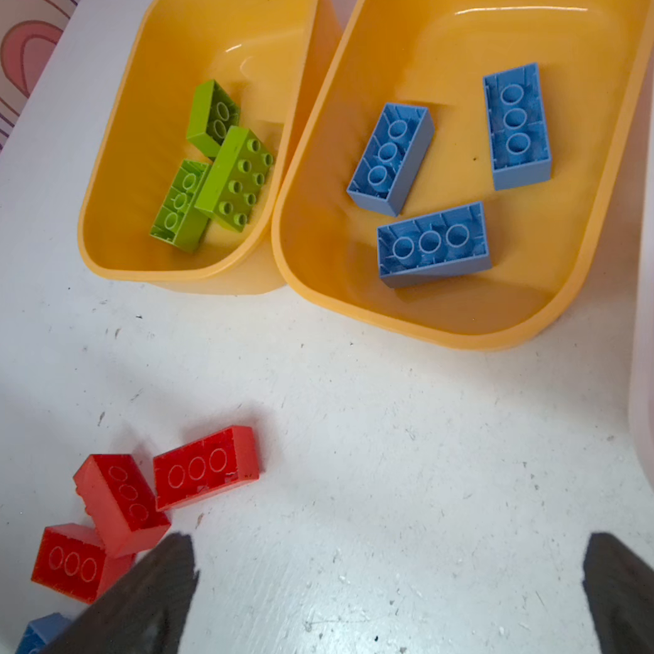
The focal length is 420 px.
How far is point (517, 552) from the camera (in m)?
0.210
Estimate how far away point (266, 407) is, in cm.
28.1
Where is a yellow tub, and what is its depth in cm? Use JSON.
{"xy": [463, 12], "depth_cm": 29.7}
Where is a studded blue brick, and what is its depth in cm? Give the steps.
Pixel: (404, 130)
Edge pixels: (369, 210), (415, 106)
Span in pixels = sqrt((415 - 369)^2 + (210 - 106)^2) = 114 px
True span: about 7.0 cm
Distance = focal length * true span / span in pixels = 420 * 7.0 / 114 = 25.8 cm
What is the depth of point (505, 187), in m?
0.251
